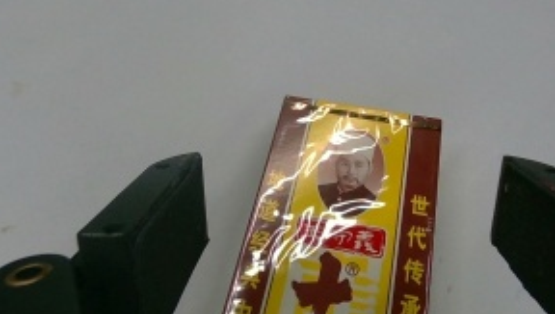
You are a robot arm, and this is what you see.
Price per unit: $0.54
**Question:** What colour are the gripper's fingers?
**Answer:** Black

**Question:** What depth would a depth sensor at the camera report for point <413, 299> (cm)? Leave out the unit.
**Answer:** 12.0

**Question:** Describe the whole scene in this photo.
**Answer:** A shiny, plastic-wrapped box in yellow and dark red lies on a plain pale surface, with a dark gripper finger on either side of it. The box has Chinese writing and an oval portrait of a man on its front.

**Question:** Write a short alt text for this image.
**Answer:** A wrapped box with a portrait and Chinese lettering sits between two gripper fingers on a plain surface.

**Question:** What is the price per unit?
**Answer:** $0.54

